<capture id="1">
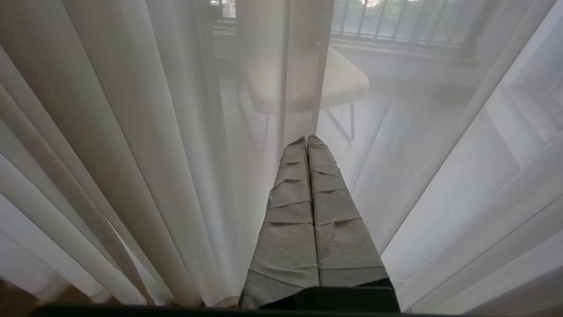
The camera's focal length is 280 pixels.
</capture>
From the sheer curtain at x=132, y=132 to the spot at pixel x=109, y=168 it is 10.4 cm.
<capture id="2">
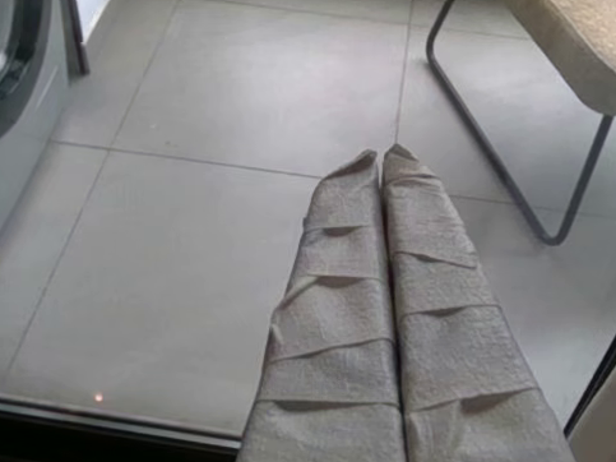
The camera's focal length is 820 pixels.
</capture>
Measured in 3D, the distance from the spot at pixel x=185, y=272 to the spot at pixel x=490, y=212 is 51.0 cm.
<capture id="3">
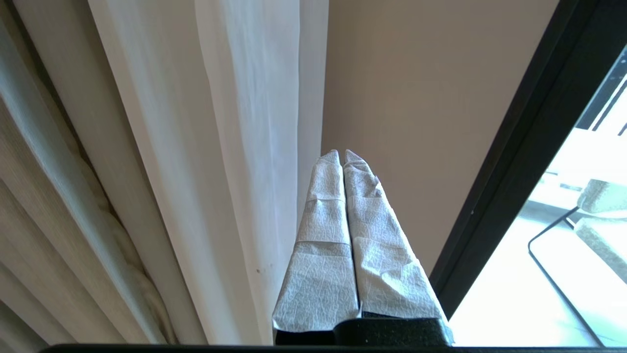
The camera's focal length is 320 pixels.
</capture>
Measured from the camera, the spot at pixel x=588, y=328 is 137.4 cm away.
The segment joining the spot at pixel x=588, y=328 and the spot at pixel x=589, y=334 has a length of 2.9 cm.
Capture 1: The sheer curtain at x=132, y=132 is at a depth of 45.1 cm.
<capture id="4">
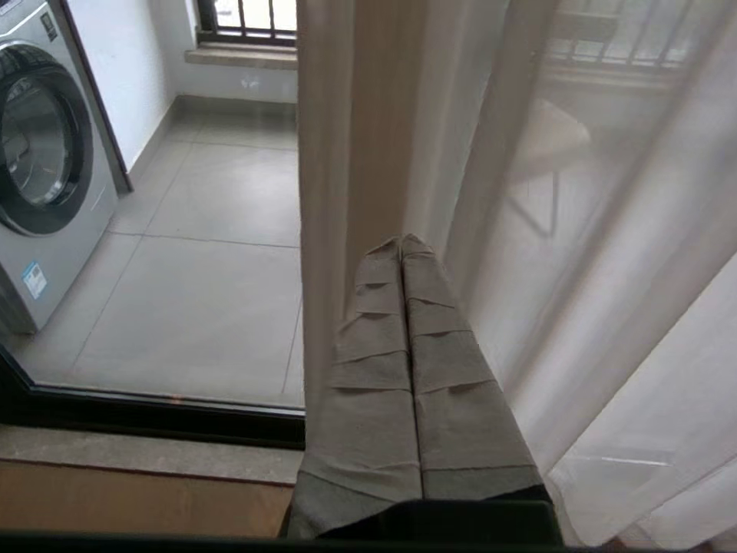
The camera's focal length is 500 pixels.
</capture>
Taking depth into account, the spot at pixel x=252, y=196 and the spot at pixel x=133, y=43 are 55.9 cm apart.
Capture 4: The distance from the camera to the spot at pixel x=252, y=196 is 153.5 cm.
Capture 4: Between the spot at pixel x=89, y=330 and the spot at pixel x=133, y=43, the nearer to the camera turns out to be the spot at pixel x=89, y=330.
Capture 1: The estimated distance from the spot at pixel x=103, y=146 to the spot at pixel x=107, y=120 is 5.8 cm.
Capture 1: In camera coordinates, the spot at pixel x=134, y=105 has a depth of 41.6 cm.
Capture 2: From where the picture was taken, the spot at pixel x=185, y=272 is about 128.3 cm away.
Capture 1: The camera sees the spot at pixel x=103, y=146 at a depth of 46.4 cm.
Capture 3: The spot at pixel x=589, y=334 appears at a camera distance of 135.4 cm.
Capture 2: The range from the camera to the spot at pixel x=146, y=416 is 113.2 cm.
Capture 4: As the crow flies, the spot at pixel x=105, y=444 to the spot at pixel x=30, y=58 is 82.5 cm.
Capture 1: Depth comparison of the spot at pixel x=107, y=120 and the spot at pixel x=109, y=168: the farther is the spot at pixel x=109, y=168.
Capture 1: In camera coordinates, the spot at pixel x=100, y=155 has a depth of 47.7 cm.
